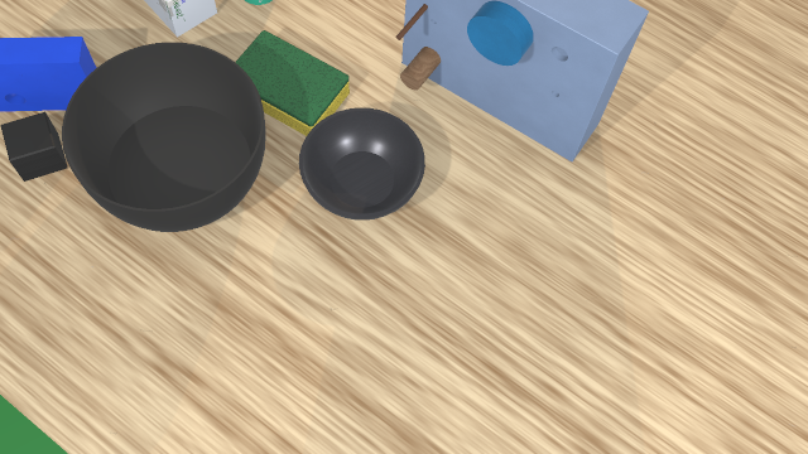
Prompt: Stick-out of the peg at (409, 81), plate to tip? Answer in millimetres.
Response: 32

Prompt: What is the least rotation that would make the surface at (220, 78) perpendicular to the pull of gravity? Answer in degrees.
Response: 80

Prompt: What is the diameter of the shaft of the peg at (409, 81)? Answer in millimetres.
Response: 19

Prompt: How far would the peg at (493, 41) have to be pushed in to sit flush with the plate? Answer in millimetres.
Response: 17

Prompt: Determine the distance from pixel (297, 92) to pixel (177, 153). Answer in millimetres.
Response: 109

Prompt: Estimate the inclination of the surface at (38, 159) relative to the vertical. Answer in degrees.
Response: 1

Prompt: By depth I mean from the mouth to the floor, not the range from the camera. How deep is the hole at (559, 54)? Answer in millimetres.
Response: 6

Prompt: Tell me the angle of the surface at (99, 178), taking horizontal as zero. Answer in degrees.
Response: 65

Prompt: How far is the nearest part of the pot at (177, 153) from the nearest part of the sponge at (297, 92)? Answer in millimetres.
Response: 13

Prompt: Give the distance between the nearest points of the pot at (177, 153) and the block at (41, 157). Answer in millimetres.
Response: 21

